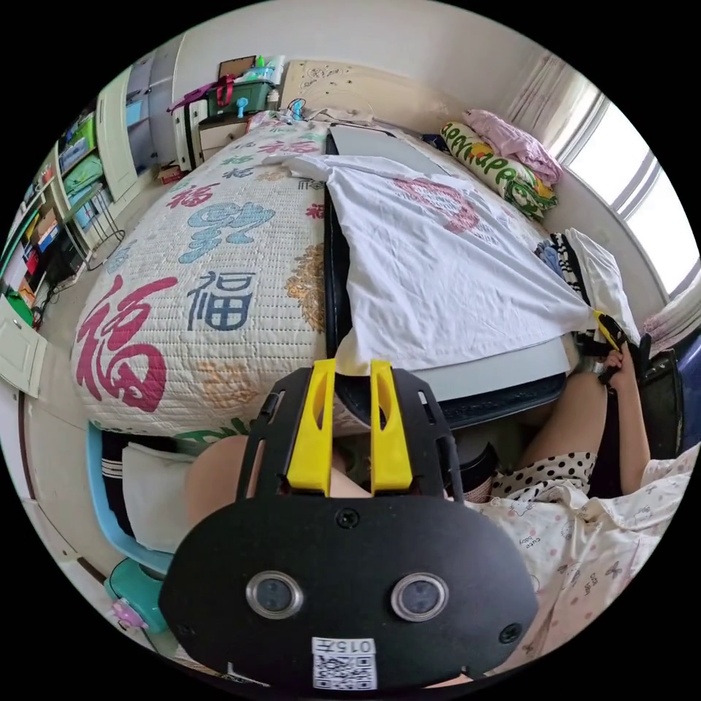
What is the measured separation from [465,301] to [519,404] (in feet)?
0.744

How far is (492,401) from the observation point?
11.96 inches

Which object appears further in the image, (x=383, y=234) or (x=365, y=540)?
(x=383, y=234)

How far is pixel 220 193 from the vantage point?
1.196 ft

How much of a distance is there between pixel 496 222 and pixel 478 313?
0.580 m

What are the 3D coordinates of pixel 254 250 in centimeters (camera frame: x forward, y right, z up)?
(31.1, -17.7, 19.3)

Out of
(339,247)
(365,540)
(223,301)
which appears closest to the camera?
(365,540)

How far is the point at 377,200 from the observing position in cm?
41.8

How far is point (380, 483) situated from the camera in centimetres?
6.2

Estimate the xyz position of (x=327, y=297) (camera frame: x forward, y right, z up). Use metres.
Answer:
(0.283, -0.037, 0.086)

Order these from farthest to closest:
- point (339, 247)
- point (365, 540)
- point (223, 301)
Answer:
point (339, 247)
point (223, 301)
point (365, 540)

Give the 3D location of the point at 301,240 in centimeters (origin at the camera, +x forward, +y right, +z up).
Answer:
(34.7, -9.9, 22.4)

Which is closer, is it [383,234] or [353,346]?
[353,346]

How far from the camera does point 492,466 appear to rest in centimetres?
51.2

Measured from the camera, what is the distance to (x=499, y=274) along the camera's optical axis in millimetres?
421

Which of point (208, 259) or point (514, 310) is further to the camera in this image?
point (514, 310)

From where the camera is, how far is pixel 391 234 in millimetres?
370

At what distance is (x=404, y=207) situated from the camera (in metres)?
0.431

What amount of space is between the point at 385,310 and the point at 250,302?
19.5 centimetres

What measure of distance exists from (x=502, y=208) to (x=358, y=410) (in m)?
1.455

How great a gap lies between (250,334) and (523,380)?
47.8cm

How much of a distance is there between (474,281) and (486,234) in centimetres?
30.1

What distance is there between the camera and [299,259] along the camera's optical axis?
0.324 meters
